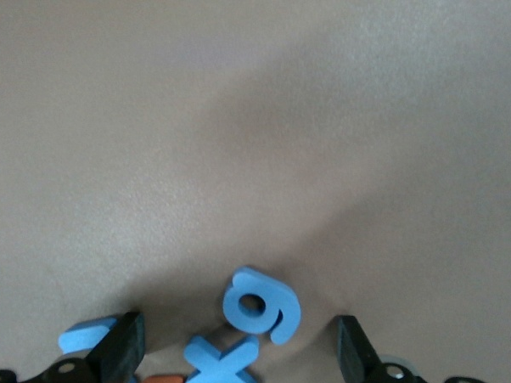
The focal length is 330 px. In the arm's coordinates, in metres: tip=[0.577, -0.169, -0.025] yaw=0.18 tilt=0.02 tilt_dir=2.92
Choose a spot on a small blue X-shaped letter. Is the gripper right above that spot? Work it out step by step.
Small blue X-shaped letter: at (220, 368)
Where the gripper would land: (240, 331)
Gap right in the picture ≈ -0.007 m
Gap up in the picture ≈ -0.005 m
Picture right, in the arm's axes = (cos(yaw), sin(yaw)) = (cos(0.18), sin(0.18)) = (0.984, 0.179)
Picture up, in the arm's axes = (-sin(yaw), cos(yaw)) = (-0.179, 0.984)
Move = gap right × picture right + gap up × picture up = -0.007 × (0.984, 0.179) + (-0.005) × (-0.179, 0.984) = (-0.006, -0.006) m
New position = tip + move = (0.577, -0.169) + (-0.006, -0.006) = (0.571, -0.175) m
Length of the move = √((-0.006)² + (-0.006)²) = 0.008 m
Lined up (within 0.02 m)? 0.008 < 0.02, so yes
